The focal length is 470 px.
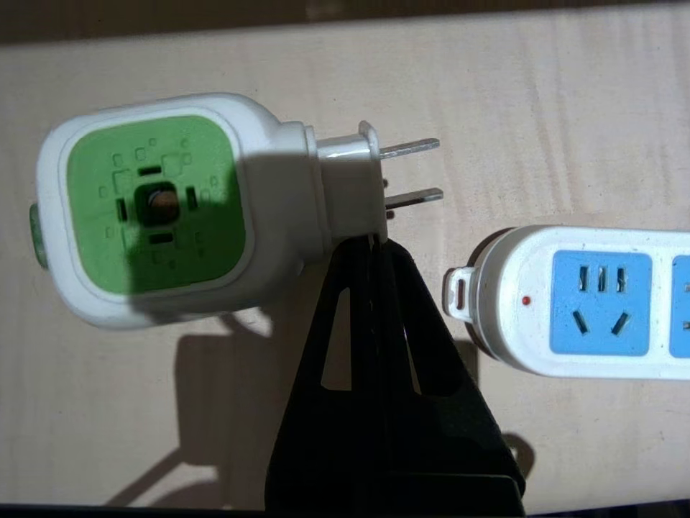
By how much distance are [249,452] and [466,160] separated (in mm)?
140

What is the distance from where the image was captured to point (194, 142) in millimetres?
99

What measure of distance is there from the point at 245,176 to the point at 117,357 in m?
0.110

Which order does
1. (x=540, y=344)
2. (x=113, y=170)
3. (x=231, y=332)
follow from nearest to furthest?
(x=113, y=170), (x=540, y=344), (x=231, y=332)

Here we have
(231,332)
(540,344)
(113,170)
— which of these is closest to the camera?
(113,170)

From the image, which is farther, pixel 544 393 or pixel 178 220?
pixel 544 393

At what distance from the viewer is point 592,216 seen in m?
0.185

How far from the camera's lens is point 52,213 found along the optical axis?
0.096 m

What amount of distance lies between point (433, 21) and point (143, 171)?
0.136m

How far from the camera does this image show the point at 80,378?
0.171m

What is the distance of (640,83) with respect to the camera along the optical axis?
0.613ft

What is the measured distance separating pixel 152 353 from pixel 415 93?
0.462 feet

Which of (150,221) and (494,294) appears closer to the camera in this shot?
(150,221)

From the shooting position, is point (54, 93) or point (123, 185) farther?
point (54, 93)

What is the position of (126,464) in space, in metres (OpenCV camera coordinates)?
(-0.083, 0.078, 0.172)

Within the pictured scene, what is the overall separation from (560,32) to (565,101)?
0.090ft

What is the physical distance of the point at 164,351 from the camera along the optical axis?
0.571 feet

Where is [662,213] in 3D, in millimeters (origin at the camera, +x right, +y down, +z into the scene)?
(125, -18, 187)

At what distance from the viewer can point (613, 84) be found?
0.186 metres

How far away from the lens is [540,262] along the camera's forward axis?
15.2 cm

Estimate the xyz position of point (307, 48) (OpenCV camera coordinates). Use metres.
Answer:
(-0.015, -0.081, 0.179)

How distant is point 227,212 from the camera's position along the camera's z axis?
0.334 feet
